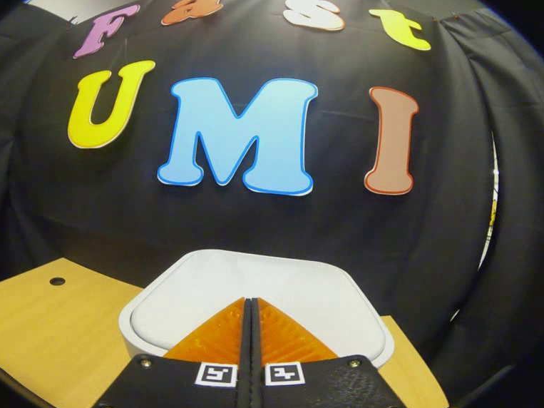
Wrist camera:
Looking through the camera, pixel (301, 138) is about 454 mm away.
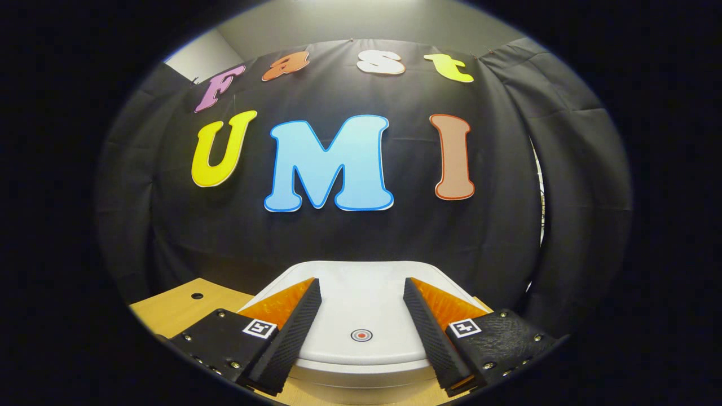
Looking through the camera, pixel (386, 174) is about 448 mm away.
